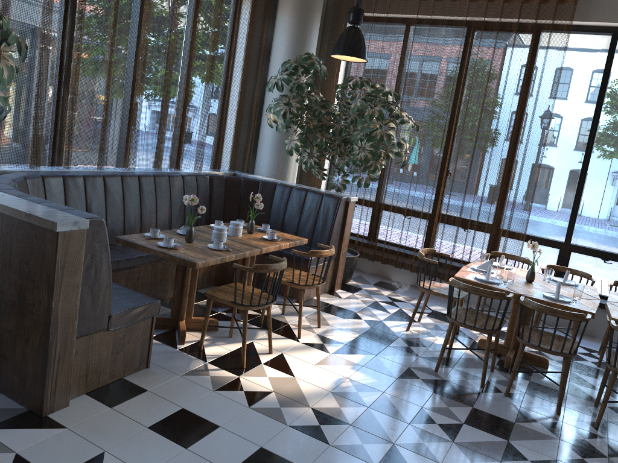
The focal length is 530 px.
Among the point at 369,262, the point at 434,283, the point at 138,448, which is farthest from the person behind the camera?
the point at 369,262

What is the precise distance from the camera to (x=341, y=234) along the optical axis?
6.30 m

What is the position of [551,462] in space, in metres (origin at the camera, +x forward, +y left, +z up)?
(3.43, -1.55, -1.63)

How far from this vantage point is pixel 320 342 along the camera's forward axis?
15.7ft

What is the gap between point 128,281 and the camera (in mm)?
4758

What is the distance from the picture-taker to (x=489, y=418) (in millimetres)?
3871

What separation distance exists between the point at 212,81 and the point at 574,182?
471cm

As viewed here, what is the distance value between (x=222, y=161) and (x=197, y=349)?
3.22m

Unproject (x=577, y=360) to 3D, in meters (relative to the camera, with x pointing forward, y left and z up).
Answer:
(5.35, -2.69, -1.52)

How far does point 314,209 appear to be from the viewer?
621 cm

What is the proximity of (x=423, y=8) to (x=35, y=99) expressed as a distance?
4729 millimetres

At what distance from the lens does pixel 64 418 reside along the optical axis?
3.09 meters

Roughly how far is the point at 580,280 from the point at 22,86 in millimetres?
5701

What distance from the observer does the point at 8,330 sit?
3.16m

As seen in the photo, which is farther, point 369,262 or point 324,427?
point 369,262

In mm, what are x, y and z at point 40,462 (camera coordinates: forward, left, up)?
(2692, 1350, -1277)

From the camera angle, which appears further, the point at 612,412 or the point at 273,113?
the point at 273,113

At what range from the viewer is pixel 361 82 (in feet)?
20.9

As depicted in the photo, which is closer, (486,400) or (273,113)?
(486,400)

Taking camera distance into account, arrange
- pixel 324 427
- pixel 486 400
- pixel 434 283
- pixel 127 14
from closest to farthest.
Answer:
pixel 324 427, pixel 486 400, pixel 127 14, pixel 434 283

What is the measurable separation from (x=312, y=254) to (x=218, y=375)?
4.37 feet

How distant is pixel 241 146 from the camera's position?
7183mm

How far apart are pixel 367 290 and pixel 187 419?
370 cm
